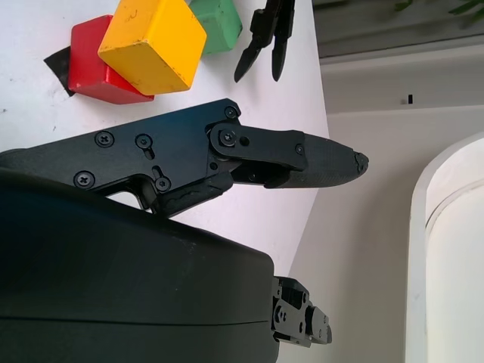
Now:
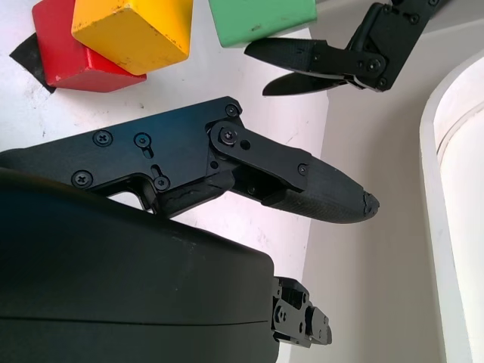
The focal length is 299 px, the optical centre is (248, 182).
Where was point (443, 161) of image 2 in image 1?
[433, 229]
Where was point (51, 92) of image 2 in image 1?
[70, 95]
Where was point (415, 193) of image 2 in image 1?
[401, 256]
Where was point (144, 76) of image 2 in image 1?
[152, 97]
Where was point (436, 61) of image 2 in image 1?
[440, 134]
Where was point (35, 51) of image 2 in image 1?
[66, 60]
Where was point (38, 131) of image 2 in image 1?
[49, 126]
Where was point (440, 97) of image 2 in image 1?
[436, 168]
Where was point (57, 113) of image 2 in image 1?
[70, 114]
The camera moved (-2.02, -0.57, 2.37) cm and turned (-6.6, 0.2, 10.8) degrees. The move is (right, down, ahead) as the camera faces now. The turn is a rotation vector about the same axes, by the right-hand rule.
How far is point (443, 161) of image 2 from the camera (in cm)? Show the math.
Match in image 1: (433, 229)
Lens distortion: small
With the camera's turn undone = (433, 229) rotated by (6.6, -0.2, -10.8) degrees = (433, 159)
Disparity in x = 433 - 443 = -10 px
Pixels from centre = 433 - 248 = 185 px
Depth = (focal length * move right - pixels from centre * move ahead) / disparity = (299 * (-2.02) - 185 * 2.37) / (-10) = (-603.98 - 438.45) / (-10) = -1042.43 / (-10) = 104.2 cm
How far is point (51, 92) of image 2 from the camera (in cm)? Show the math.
Match in image 1: (70, 95)
Lens distortion: small
With the camera's turn undone = (70, 95) rotated by (6.6, -0.2, -10.8) degrees = (45, 93)
Disparity in x = 45 - 51 = -6 px, too small to triangulate
Estimated depth ~ 20.1 cm
